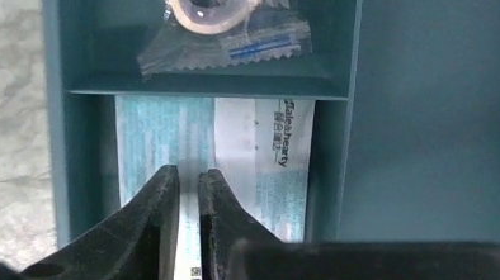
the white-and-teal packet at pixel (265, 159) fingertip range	21 mm.
